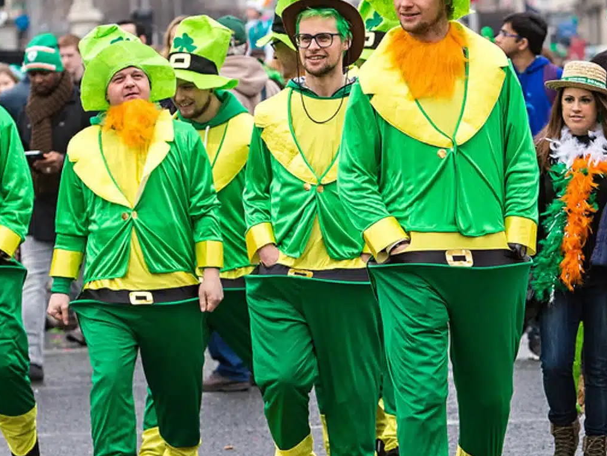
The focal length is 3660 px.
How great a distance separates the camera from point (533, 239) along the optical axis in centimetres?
1219

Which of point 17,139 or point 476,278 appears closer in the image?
point 476,278

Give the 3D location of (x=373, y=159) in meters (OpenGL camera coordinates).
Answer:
(0.23, 0.23, -12.24)

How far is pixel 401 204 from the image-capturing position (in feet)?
39.7

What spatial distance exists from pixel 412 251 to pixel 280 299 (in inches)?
86.4

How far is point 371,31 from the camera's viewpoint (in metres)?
18.1

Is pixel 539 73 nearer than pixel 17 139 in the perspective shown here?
No

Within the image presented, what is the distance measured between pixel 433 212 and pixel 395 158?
282mm

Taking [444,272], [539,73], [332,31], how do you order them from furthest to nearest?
[539,73] → [332,31] → [444,272]

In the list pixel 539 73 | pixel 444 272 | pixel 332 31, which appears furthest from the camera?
pixel 539 73

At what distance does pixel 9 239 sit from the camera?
15.5 m

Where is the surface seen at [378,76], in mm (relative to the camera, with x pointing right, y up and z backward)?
(250, 503, -12181)

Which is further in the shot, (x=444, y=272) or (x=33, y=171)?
(x=33, y=171)

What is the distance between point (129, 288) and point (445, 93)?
2.77 m

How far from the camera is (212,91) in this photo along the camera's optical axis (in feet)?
53.6

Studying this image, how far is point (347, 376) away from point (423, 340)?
7.12 ft

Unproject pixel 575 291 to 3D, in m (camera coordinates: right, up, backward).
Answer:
(1.13, -0.26, -15.17)

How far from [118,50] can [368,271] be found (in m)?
2.51

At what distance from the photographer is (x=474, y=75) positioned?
1223cm

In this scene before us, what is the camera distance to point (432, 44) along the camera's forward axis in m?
12.2

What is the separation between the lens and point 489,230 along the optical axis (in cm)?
1201

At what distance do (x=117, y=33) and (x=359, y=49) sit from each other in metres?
1.18

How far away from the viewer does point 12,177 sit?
15791 mm
